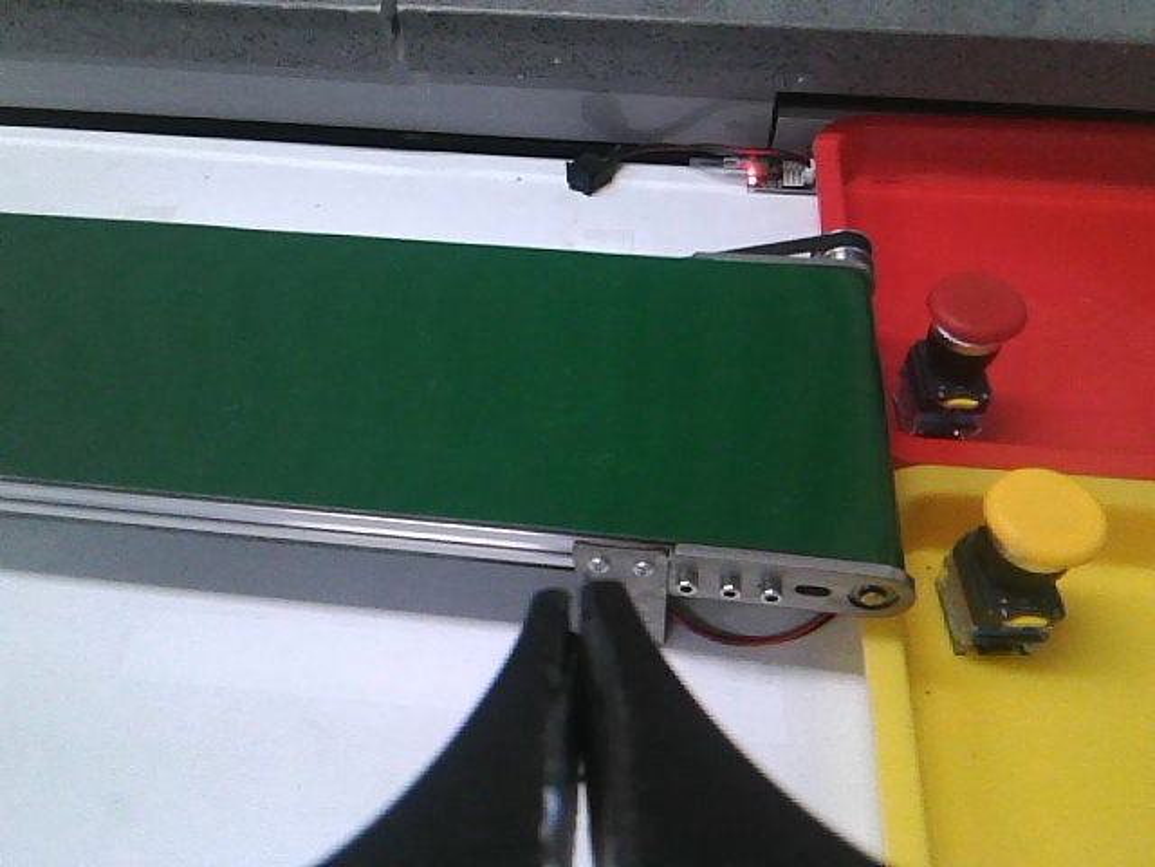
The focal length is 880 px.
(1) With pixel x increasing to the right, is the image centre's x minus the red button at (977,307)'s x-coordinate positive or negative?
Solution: negative
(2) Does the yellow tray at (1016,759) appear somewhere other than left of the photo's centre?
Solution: yes
